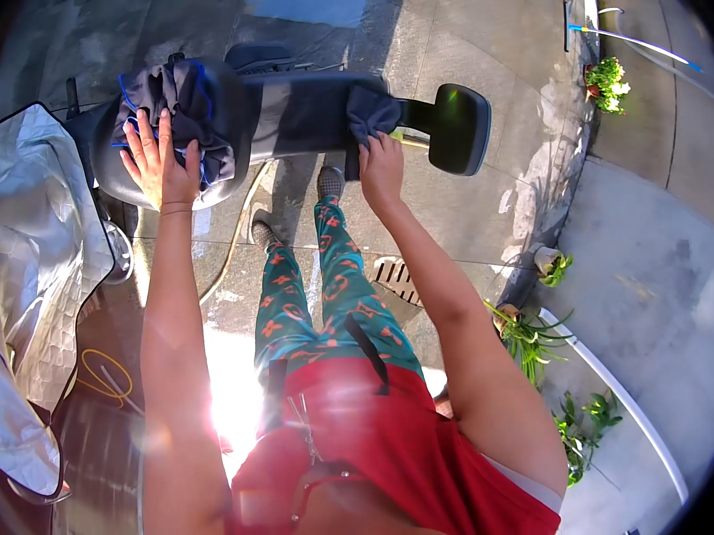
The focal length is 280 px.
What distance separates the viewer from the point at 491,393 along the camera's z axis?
0.224m

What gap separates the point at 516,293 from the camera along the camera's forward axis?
203.5 centimetres

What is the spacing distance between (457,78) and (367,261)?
1.033 metres

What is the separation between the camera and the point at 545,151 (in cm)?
138.8

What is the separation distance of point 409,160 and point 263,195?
67.1 centimetres

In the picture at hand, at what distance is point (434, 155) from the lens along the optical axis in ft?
1.512

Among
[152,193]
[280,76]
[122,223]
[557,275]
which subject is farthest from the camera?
[557,275]

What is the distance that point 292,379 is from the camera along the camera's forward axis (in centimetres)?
39.0

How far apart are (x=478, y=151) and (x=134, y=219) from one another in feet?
4.167

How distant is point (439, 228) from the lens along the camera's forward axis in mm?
1458

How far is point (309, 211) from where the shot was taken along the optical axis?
1.162 meters

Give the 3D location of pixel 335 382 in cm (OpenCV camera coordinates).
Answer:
(-3.1, 17.2, 38.4)

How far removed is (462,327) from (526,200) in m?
1.634

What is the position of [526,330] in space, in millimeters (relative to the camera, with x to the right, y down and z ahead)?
(1367, 518, 1859)

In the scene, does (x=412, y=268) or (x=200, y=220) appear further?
(x=200, y=220)

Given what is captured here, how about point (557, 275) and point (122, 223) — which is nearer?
point (122, 223)

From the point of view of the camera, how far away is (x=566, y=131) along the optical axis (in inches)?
51.62

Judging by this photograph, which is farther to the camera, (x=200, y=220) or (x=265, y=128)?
(x=200, y=220)

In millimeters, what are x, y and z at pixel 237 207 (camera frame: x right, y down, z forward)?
(-491, -243, 1037)

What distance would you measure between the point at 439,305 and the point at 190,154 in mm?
412

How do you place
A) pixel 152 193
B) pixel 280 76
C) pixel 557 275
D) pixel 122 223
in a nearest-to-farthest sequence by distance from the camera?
pixel 152 193
pixel 280 76
pixel 122 223
pixel 557 275

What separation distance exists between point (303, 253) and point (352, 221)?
10.86 inches

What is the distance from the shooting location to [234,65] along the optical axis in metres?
0.558
